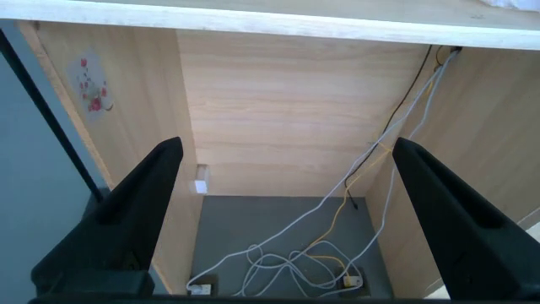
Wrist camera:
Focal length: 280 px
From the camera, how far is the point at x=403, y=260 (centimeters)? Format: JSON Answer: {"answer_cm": 100.5}
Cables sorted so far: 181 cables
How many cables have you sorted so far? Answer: 181 cables
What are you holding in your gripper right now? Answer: Nothing
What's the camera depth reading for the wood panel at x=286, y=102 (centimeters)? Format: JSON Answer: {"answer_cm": 91.9}
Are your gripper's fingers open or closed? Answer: They are open, with a wide gap between them.
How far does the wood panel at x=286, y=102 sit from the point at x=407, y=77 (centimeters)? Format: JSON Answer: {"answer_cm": 37.0}
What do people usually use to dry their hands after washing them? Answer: A towel
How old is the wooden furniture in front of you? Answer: I can't tell its age from the photo.
